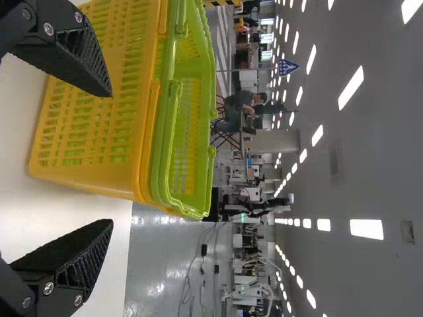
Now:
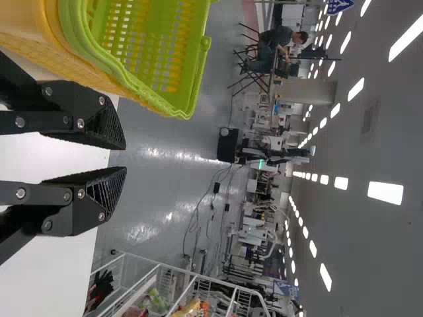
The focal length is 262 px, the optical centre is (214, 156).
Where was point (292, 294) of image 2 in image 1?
out of view
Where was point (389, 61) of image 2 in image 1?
[340, 108]
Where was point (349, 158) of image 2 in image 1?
[325, 199]
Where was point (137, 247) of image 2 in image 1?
out of view
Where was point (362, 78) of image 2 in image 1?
[321, 125]
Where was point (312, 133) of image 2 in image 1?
[286, 179]
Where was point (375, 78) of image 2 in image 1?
[333, 125]
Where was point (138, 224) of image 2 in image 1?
[131, 305]
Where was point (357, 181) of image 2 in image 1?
[339, 221]
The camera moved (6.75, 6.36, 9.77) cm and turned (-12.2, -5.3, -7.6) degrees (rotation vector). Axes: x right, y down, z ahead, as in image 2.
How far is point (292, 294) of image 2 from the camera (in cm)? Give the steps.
Same point in image 1: out of view, so can't triangulate
Depth ≈ 599.5 cm
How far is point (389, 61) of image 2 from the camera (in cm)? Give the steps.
Same point in image 1: (340, 108)
Lens distortion: small
With the camera's turn undone = (340, 108) rotated by (12.2, 5.3, 7.6) degrees = (390, 64)
Parallax in y = 64 - 61 = 3 px, too small to triangulate
Depth ≈ 448.5 cm
